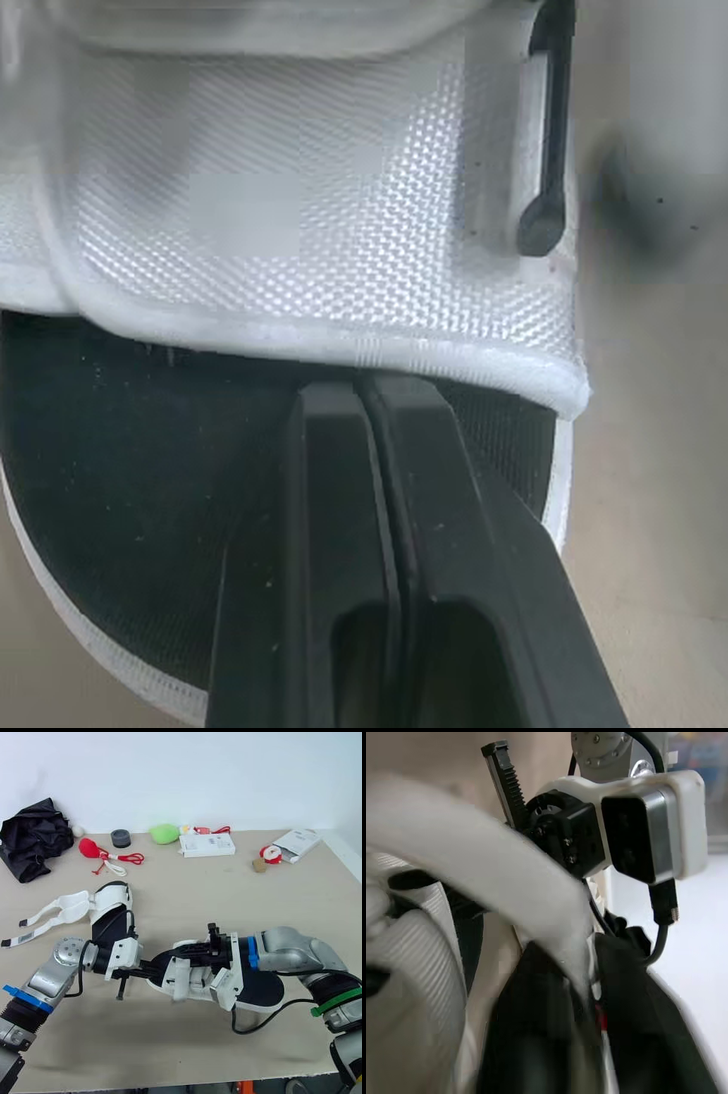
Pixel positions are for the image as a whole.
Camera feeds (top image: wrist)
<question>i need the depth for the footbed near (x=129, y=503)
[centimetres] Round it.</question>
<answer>10</answer>
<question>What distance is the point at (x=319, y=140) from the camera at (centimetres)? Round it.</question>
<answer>11</answer>
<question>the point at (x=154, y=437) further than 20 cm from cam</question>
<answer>No.</answer>
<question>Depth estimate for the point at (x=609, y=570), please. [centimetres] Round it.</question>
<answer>12</answer>
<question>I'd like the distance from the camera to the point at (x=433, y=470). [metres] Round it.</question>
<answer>0.07</answer>
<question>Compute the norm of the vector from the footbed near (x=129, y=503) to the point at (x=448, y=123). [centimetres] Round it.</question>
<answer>8</answer>
